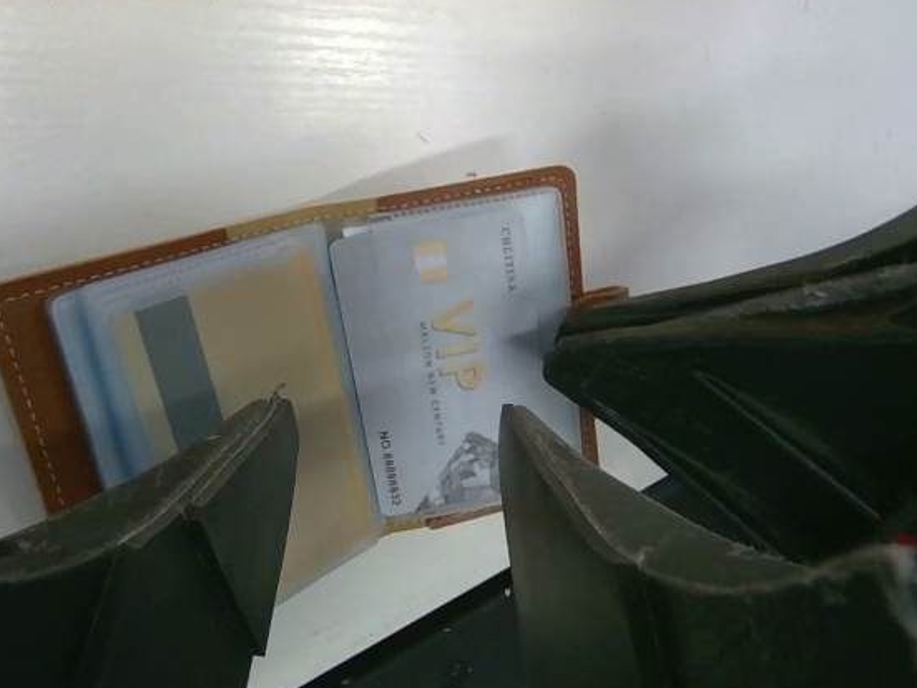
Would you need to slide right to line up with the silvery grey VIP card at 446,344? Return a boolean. True
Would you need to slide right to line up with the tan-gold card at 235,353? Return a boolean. False
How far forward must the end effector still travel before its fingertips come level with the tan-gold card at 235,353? Approximately 2.6 cm
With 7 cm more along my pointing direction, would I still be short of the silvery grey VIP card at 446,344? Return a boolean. False
